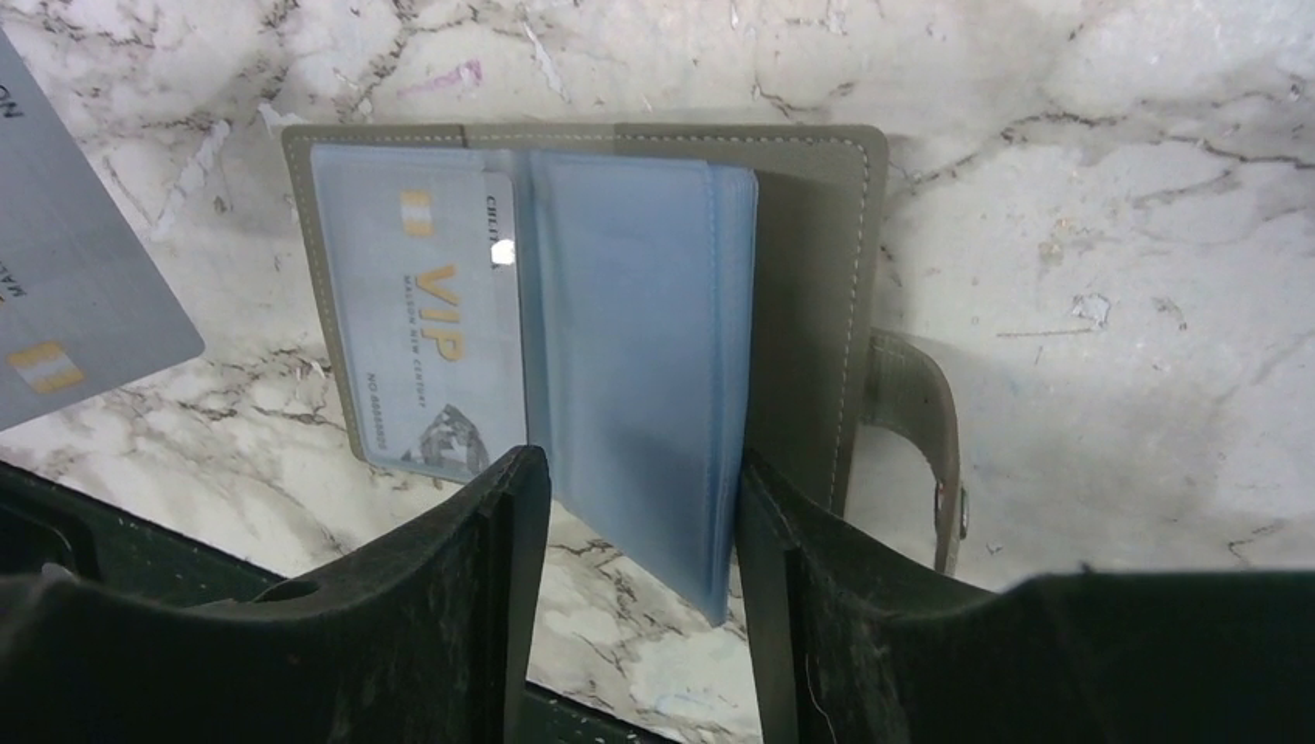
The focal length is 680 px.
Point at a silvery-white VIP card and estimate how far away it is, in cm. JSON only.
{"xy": [98, 329], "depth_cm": 13.6}
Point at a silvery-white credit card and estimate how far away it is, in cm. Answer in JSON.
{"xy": [417, 217], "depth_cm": 16.9}
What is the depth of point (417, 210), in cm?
16.8
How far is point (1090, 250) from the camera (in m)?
0.13
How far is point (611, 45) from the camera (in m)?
0.15
